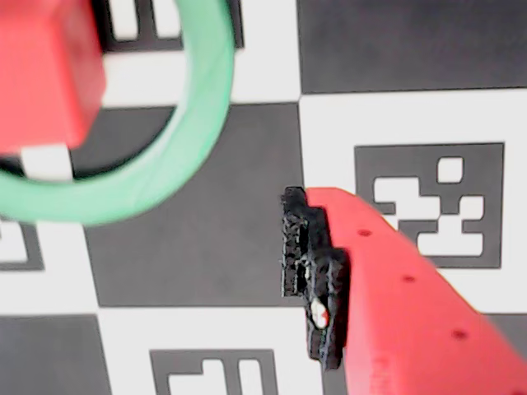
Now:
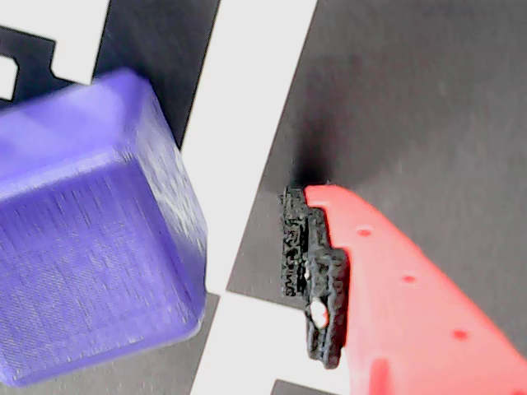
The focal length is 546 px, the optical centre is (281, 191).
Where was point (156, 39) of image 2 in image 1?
out of view
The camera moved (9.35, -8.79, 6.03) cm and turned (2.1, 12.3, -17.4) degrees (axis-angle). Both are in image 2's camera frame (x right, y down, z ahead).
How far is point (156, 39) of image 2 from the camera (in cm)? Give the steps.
Match in image 1: out of view, so can't triangulate
Estimated depth ≈ 12.8 cm
